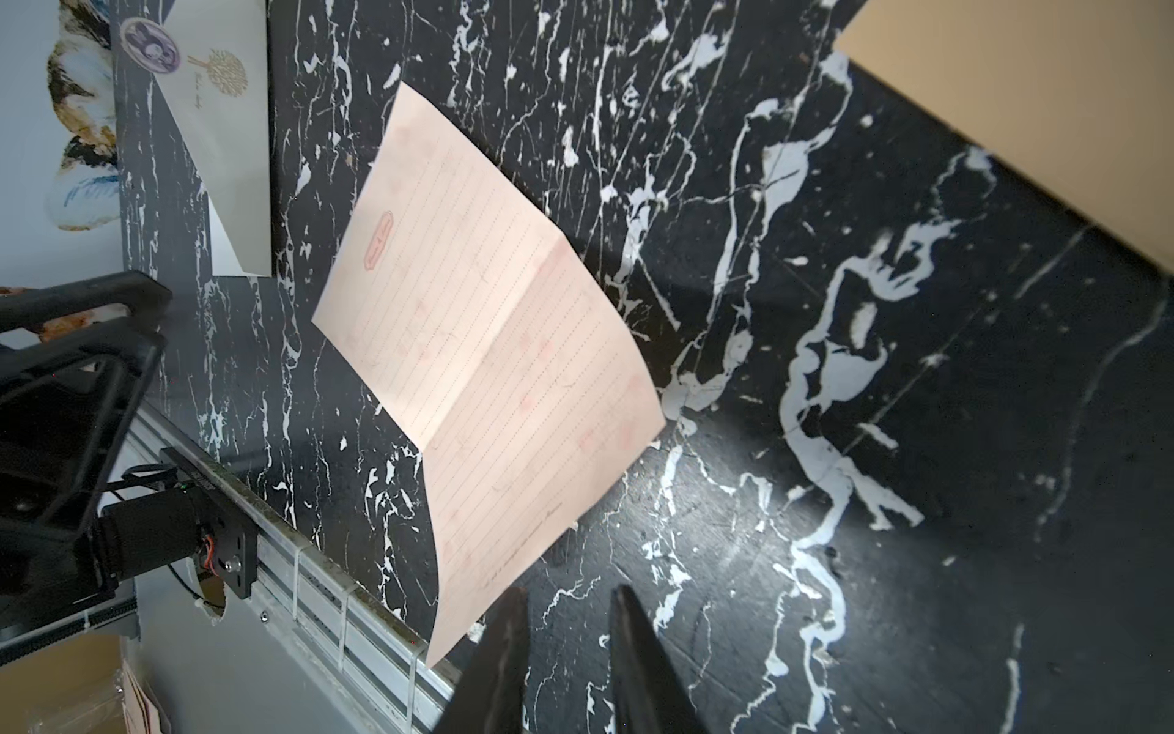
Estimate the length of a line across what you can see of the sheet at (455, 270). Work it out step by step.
Real span ~ 22.9 cm
Edge pixels: (397, 96), (547, 547)
Apparent span = sqrt((547 - 397)**2 + (547 - 96)**2) = 475 px
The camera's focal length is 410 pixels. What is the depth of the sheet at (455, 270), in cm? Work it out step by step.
Depth = focal length * real span / apparent span = 410 * 22.9 / 475 = 19.8 cm
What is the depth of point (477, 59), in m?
0.189
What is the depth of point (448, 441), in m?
0.222
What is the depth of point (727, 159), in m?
0.139
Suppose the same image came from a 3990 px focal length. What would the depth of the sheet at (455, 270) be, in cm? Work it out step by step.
Depth = focal length * real span / apparent span = 3990 * 22.9 / 475 = 192.4 cm
